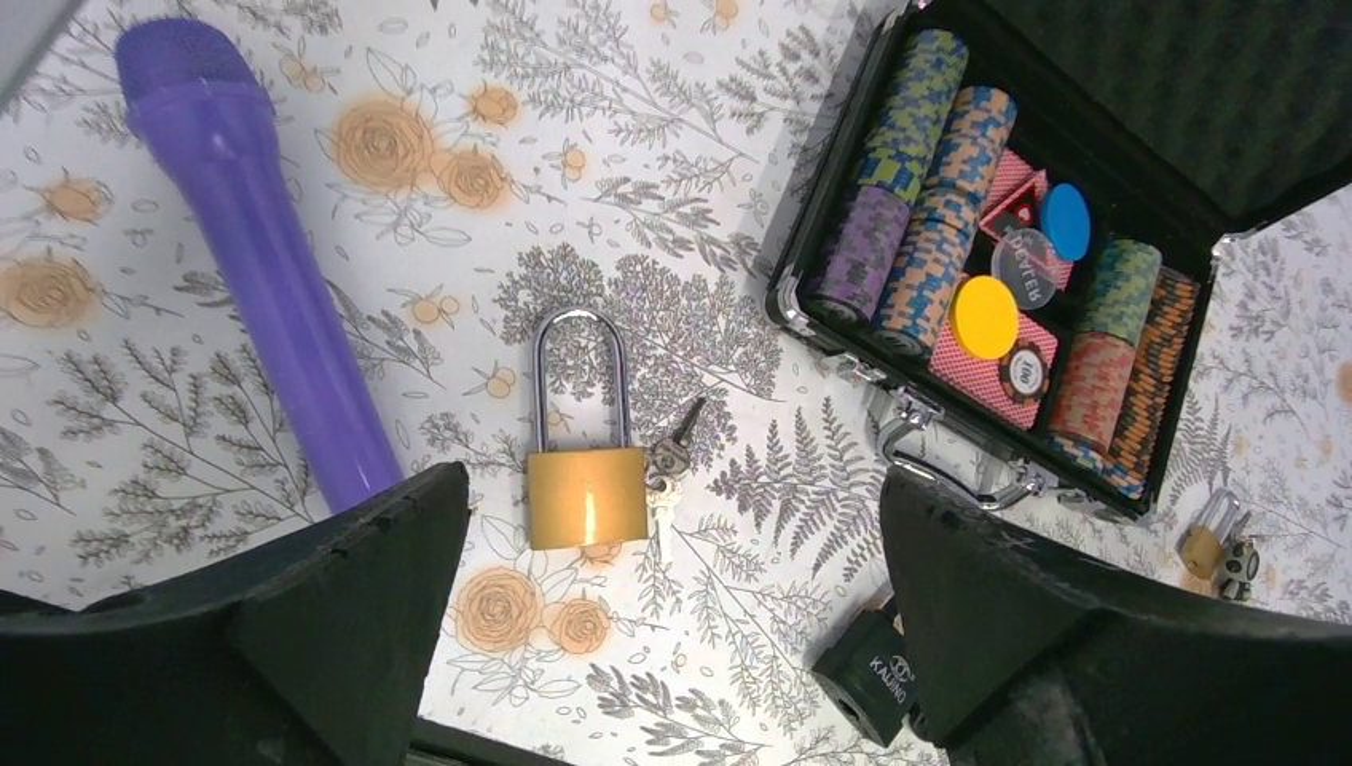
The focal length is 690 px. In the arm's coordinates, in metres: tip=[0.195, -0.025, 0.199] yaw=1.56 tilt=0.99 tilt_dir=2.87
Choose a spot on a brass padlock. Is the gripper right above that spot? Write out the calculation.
Brass padlock: at (584, 482)
Going straight down, the gripper lands at: (530, 455)
Offset right in the image ≈ 0.023 m
Offset up in the image ≈ -0.013 m
Image right, in the arm's axes = (cos(yaw), sin(yaw)) = (cos(1.56), sin(1.56)) = (0.011, 1.000)
Image up, in the arm's axes = (-sin(yaw), cos(yaw)) = (-1.000, 0.011)
Move = offset right × image right + offset up × image up = 0.023 × (0.011, 1.000) + (-0.013) × (-1.000, 0.011) = (0.013, 0.023) m
New position = tip + move = (0.195, -0.025) + (0.013, 0.023) = (0.208, -0.002) m
Length of the move = √(0.013² + 0.023²) = 0.026 m
Lined up (within 0.02 m)? 0.026 ≥ 0.02, so no
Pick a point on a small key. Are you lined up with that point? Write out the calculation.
Small key: at (668, 454)
Going straight down, the gripper lands at: (530, 455)
Offset right in the image ≈ 0.072 m
Offset up in the image ≈ 0.000 m
Image right, in the arm's axes = (cos(yaw), sin(yaw)) = (cos(1.56), sin(1.56)) = (0.011, 1.000)
Image up, in the arm's axes = (-sin(yaw), cos(yaw)) = (-1.000, 0.011)
Move = offset right × image right + offset up × image up = 0.072 × (0.011, 1.000) + 0.000 × (-1.000, 0.011) = (0.001, 0.072) m
New position = tip + move = (0.195, -0.025) + (0.001, 0.072) = (0.196, 0.047) m
Length of the move = √(0.001² + 0.072²) = 0.072 m
Lined up (within 0.02 m)? 0.072 ≥ 0.02, so no
